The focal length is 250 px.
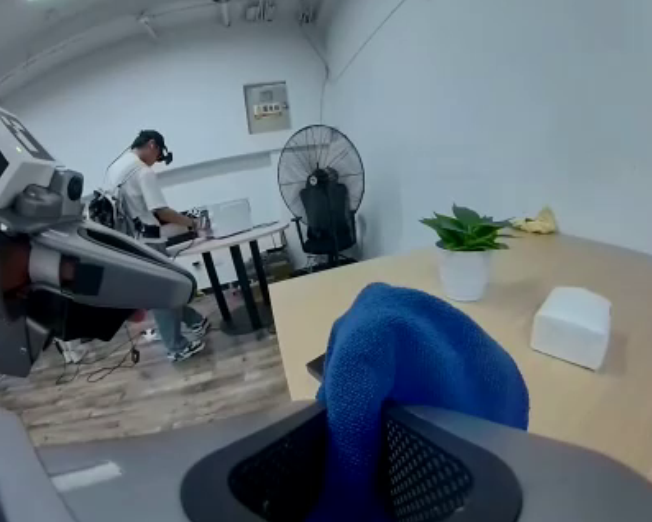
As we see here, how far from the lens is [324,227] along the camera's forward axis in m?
2.26

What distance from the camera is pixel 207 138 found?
97.30 inches

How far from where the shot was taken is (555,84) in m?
0.55

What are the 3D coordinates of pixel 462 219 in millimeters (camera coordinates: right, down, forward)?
(234, -76, 388)

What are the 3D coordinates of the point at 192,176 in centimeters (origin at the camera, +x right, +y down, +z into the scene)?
(-144.8, -91.8, 253.1)

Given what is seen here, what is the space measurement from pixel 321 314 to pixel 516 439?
0.39 meters

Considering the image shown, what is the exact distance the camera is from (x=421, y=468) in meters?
0.06

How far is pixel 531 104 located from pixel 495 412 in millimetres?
1140

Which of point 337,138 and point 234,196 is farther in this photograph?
point 234,196

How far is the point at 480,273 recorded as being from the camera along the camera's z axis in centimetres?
35.6

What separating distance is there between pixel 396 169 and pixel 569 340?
172.5 centimetres

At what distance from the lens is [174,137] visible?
2361 millimetres

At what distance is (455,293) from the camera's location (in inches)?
15.06

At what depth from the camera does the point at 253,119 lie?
8.402ft

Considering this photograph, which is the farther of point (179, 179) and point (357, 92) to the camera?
point (179, 179)

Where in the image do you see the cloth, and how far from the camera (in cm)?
(399, 363), 9.5 cm

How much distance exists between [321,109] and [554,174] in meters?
2.70

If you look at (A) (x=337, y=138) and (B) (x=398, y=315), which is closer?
(B) (x=398, y=315)
